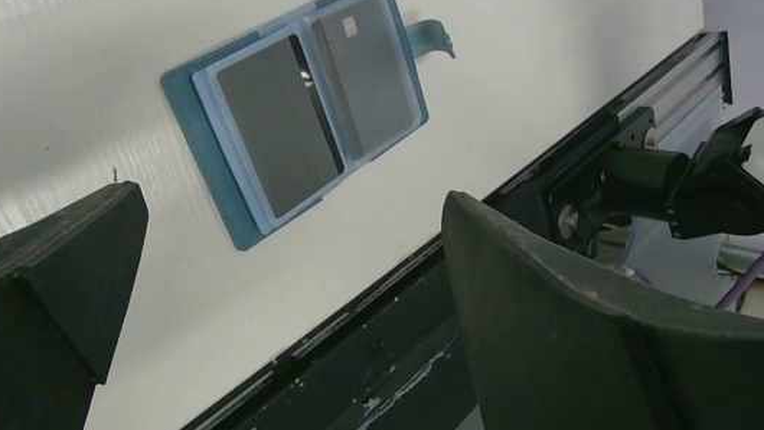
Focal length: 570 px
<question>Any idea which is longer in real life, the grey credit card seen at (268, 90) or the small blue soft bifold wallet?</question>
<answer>small blue soft bifold wallet</answer>
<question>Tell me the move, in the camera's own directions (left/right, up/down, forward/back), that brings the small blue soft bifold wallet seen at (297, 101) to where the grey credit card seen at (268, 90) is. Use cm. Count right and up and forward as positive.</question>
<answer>-1.5, 0.5, -1.1</answer>
